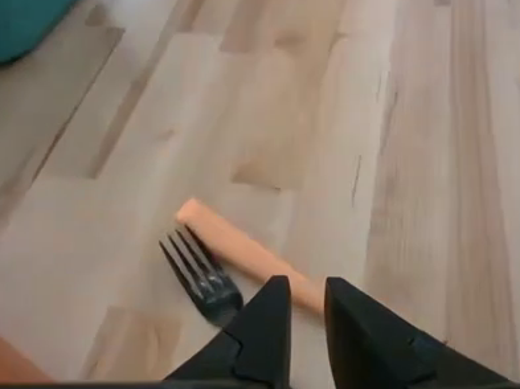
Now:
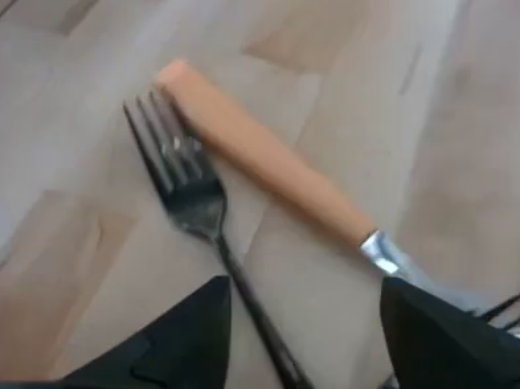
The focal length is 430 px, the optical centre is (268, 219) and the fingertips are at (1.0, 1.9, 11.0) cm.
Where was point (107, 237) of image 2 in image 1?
[163, 340]
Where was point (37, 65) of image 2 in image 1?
[78, 208]
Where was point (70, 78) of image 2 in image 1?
[106, 216]
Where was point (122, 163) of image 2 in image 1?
[161, 281]
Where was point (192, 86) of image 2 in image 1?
[205, 219]
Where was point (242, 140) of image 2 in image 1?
[249, 258]
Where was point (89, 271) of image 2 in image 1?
[155, 366]
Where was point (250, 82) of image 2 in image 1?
[242, 205]
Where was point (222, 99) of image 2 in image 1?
[226, 225]
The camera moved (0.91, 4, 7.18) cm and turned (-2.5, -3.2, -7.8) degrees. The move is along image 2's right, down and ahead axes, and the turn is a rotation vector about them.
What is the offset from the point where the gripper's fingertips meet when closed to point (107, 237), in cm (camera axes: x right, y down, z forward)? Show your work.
Same point in image 1: (163, 340)
Lens distortion: small
Without the rotation = (163, 340) rotated by (2.5, 3.2, 7.8) degrees = (175, 305)
Shift in x = 175 - 107 = 68 px
Pixels from centre = 175 - 268 = -93 px
Depth = (focal length × move right - pixels from centre × move ahead) / shift = (430 × 0.91 - (-93) × 7.18) / 68 = (391.3 - (-667.74)) / 68 = 1059.04 / 68 = 15.6 cm
Right of the camera = (x - centre x) × depth / focal length = (107 - 268) × 15.6 / 430 = -5.8 cm
Down from the camera = (y - centre y) × depth / focal length = (237 - 219) × 15.6 / 430 = 0.7 cm
Offset = (right, down, depth) - fingertips = (-5.8, 0.7, 15.6) - (1.0, 1.9, 11.0) = (-6.8, -1.2, 4.6) cm
Would the fingertips close on that exact spot? no
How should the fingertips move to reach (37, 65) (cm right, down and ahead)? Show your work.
Same point in image 1: (78, 208)
Lens distortion: small
Without the rotation = (78, 208) rotated by (2.5, 3.2, 7.8) degrees = (110, 166)
Shift in y = 166 - 65 = 101 px
Pixels from centre = 166 - 219 = -53 px
Depth = (focal length × move down - pixels from centre × move ahead) / shift = (430 × 4 - (-53) × 7.18) / 101 = (1720 - (-380.54)) / 101 = 2100.54 / 101 = 20.8 cm
Right of the camera ≈ -11.3 cm
Down from the camera ≈ -7.6 cm
Offset = (right, down, depth) - fingertips = (-11.3, -7.6, 20.8) - (1.0, 1.9, 11.0) = (-12.3, -9.5, 9.8) cm
Would the fingertips close on that exact spot? no
